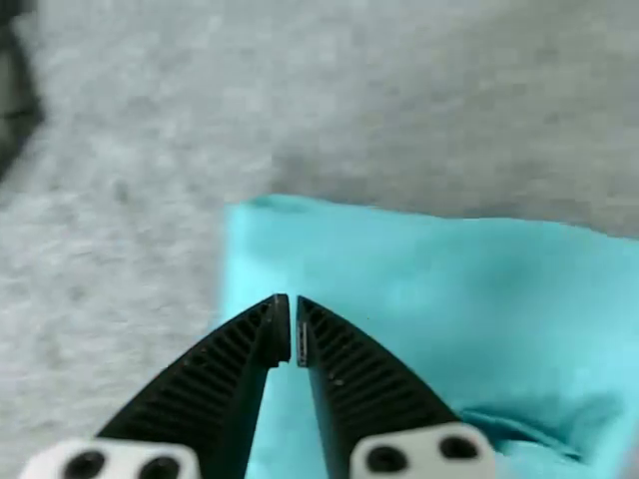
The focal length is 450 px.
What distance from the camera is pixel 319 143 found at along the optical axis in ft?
0.526

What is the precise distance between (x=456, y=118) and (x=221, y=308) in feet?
0.371

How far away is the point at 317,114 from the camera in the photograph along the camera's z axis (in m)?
0.157

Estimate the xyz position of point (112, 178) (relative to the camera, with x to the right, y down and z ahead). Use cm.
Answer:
(-7.1, -2.0, 16.6)

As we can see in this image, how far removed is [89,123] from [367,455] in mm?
143

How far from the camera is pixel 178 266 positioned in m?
0.175

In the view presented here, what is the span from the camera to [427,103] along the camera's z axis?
158 mm

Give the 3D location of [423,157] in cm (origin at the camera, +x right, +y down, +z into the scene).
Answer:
(4.2, -2.8, 16.3)

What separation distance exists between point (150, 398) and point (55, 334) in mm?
119

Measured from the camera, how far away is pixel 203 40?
15.2 centimetres

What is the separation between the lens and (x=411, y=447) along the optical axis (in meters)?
0.074

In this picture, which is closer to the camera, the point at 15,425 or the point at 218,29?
the point at 218,29

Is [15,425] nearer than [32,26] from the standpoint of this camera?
No

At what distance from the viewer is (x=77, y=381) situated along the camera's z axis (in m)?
0.189

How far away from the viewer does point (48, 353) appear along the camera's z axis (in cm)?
18.6

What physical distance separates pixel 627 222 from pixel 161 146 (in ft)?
0.583

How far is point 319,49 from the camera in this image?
151 millimetres

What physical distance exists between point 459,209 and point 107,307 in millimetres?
141

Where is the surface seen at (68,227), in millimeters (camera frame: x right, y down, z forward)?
(-90, -3, 171)

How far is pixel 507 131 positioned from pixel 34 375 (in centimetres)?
20.9
